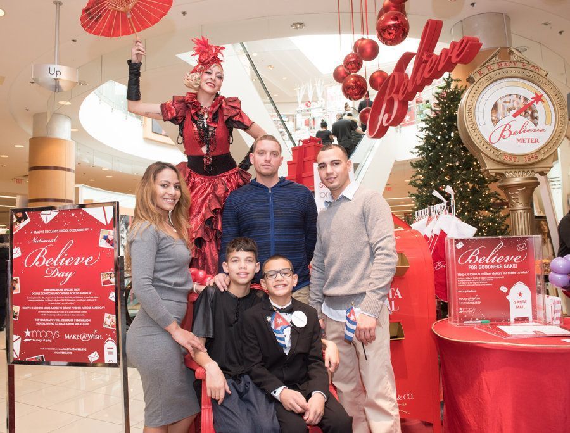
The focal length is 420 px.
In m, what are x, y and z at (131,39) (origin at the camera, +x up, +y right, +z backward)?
(2.79, -2.42, -6.61)

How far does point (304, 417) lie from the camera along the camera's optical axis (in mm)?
1864

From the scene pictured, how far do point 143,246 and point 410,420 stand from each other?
2256 millimetres

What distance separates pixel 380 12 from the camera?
4.50 m

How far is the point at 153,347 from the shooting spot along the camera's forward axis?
2084mm

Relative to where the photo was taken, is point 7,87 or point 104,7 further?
point 7,87

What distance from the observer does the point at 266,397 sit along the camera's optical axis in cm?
196

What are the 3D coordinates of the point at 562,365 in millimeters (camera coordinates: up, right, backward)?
(-678, 1260, -1906)

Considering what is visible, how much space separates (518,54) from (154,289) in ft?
10.0

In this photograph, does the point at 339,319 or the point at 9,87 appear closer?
the point at 339,319

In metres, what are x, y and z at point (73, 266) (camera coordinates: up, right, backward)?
(-0.29, -1.22, -2.43)

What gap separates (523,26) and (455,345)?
6.39 metres

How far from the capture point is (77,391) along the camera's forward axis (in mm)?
4234

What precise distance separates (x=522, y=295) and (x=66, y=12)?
6349 mm

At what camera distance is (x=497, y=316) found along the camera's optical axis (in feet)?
7.80

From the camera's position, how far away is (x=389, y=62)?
17.4m

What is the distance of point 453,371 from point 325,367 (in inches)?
28.4

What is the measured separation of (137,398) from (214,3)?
16.8ft

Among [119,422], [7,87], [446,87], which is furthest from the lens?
[7,87]

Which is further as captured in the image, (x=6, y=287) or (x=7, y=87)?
(x=7, y=87)

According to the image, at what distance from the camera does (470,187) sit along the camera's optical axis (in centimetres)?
388

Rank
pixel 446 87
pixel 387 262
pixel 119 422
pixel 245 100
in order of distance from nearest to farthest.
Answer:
1. pixel 387 262
2. pixel 119 422
3. pixel 446 87
4. pixel 245 100

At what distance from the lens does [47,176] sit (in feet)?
30.3
